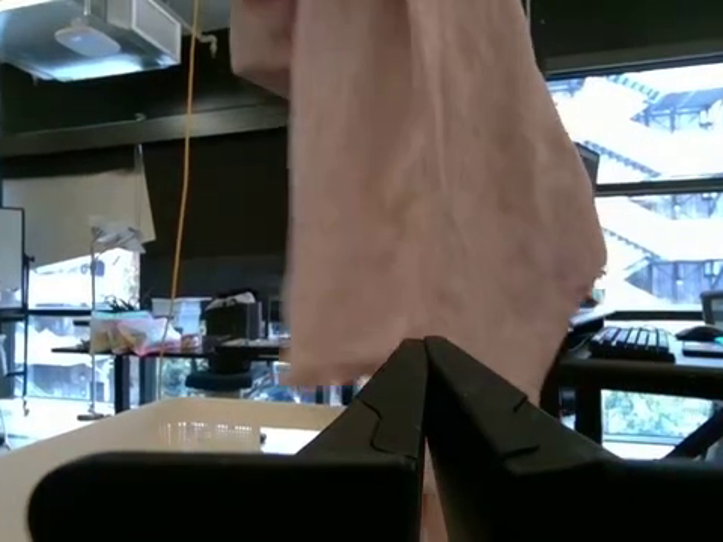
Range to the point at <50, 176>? I'd say 3.78 meters.
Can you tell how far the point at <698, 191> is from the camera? It's roughly 3.06 meters from the lens.
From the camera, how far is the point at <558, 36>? Roughly 3.11 meters from the viewpoint.
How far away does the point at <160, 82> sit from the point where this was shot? That's 3.61 meters.
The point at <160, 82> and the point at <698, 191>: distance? I'd say 3.78 meters.
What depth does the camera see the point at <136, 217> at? Depth: 3.60 meters.
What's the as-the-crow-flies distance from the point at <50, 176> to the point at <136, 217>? About 0.84 meters apart.
